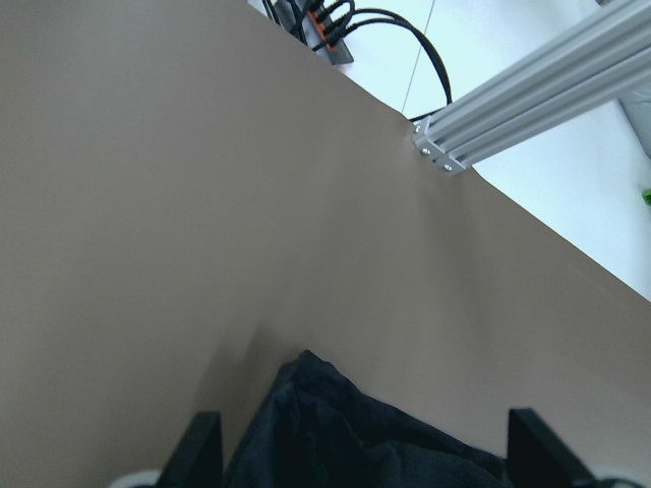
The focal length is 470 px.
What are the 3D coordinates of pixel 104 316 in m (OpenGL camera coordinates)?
(-0.145, -0.046, -0.310)

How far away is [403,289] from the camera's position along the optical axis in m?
0.460

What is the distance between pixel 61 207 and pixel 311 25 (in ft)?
1.168

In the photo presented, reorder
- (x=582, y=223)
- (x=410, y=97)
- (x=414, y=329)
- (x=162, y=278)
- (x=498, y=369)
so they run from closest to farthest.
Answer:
(x=162, y=278)
(x=414, y=329)
(x=498, y=369)
(x=410, y=97)
(x=582, y=223)

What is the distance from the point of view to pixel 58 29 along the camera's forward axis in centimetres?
34.6

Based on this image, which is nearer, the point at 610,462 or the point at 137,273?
the point at 137,273

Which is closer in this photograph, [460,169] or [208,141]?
[208,141]

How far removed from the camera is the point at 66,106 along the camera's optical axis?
336 mm

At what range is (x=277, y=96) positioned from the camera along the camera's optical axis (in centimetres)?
44.1

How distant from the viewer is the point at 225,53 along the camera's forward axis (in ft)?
1.377

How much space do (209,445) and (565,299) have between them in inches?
21.66

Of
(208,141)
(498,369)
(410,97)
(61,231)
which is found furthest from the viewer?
(410,97)

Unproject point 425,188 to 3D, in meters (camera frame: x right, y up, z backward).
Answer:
(0.109, 0.063, -0.519)

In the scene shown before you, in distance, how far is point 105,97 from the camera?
0.353 m

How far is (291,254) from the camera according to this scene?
40.2cm

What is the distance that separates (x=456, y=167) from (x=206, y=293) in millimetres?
316

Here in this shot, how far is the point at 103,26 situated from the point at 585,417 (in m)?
0.625

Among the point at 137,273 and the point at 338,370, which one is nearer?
the point at 137,273

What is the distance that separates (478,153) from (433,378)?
0.239 meters

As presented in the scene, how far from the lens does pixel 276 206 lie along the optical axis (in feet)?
1.341

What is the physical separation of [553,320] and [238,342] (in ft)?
1.283

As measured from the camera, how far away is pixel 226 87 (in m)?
0.412

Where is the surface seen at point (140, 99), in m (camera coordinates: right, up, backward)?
(-0.144, 0.114, -0.368)
